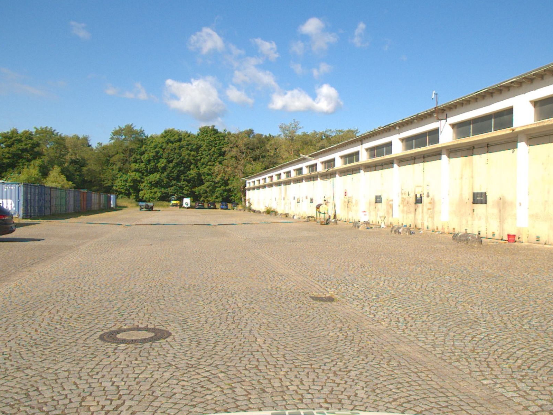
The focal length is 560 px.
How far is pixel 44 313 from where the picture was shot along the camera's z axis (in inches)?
299

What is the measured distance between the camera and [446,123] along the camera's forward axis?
1008 inches

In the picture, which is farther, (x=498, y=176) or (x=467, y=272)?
(x=498, y=176)

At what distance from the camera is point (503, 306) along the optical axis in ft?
27.3

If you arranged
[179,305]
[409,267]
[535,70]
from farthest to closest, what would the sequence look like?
[535,70], [409,267], [179,305]

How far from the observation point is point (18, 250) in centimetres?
1772

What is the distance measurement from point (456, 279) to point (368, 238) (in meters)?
11.5

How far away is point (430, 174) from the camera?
27541 mm

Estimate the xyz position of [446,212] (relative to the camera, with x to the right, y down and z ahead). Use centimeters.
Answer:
(784, 24, 2565)

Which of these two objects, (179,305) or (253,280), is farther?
(253,280)

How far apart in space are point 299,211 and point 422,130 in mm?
30449

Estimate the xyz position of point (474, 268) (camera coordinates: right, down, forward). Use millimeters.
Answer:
(4545, 1335, 12739)

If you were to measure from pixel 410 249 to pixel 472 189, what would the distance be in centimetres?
747

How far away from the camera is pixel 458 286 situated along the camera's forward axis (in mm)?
10237

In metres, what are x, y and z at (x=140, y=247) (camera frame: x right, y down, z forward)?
(-4.57, 1.28, 18.86)

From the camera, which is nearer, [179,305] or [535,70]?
[179,305]

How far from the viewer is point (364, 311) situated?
8.39 meters

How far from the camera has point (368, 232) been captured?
84.9ft

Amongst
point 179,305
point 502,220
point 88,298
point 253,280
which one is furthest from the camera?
point 502,220

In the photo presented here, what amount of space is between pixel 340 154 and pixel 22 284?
3382 cm

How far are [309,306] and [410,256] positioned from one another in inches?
299

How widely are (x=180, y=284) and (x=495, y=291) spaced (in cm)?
562

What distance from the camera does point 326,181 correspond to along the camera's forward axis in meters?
47.6
